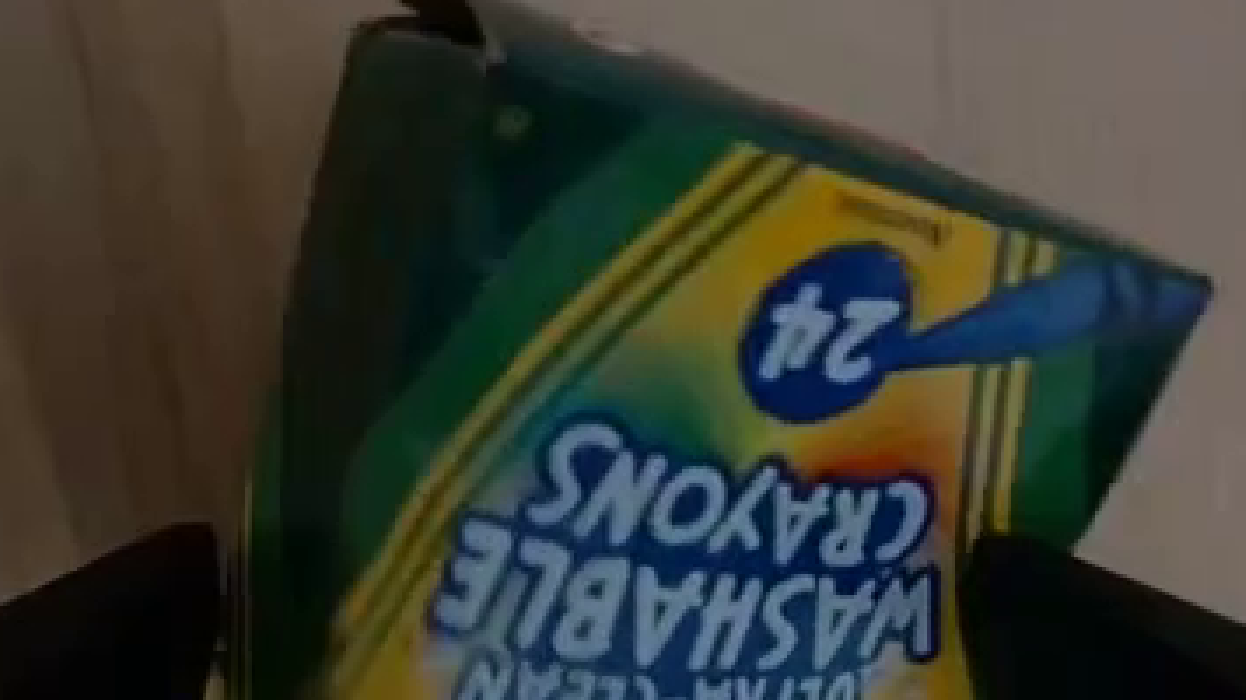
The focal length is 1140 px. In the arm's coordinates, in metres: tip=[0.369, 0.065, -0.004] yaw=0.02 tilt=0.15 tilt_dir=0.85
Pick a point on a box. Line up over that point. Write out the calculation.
Box: at (684, 628)
Going straight down, the gripper lands at: (620, 593)
Error right in the picture ≈ 0.001 m
Error up in the picture ≈ 0.005 m (measured in the arm's xy plane; from this camera angle, the point appears below the landing spot)
Picture right, in the arm's axes = (cos(yaw), sin(yaw)) = (cos(0.02), sin(0.02)) = (1.000, 0.020)
Picture up, in the arm's axes = (-sin(yaw), cos(yaw)) = (-0.020, 1.000)
Move = error right · picture right + error up · picture up = 0.001 · (1.000, 0.020) + 0.005 · (-0.020, 1.000) = (0.001, 0.005) m
New position = tip + move = (0.369, 0.065) + (0.001, 0.005) = (0.370, 0.070) m
Distance to move = √(0.001² + 0.005²) = 0.005 m
Lined up before the move (within 0.02 m)? 0.005 < 0.02, so yes
